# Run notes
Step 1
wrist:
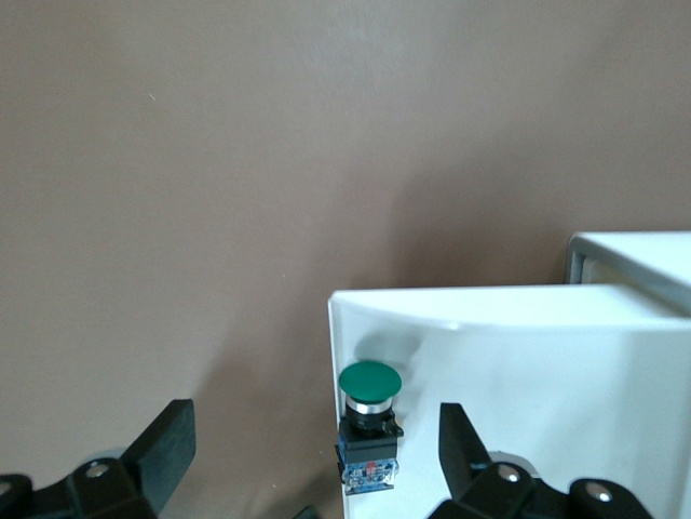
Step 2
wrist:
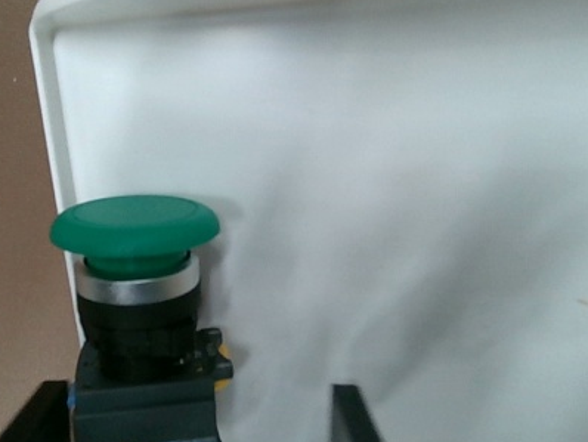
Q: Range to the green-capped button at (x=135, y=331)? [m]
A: 0.131m
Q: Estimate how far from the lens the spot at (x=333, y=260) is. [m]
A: 0.160m
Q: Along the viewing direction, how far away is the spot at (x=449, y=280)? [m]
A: 0.162m
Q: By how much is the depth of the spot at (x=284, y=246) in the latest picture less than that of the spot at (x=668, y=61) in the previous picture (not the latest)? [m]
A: 0.122m
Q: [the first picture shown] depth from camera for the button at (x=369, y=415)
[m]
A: 0.253m
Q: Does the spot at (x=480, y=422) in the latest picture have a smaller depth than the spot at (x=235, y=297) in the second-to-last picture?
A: yes
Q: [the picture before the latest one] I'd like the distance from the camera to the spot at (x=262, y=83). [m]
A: 0.303m
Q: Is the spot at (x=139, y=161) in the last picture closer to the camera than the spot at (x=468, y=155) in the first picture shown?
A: yes
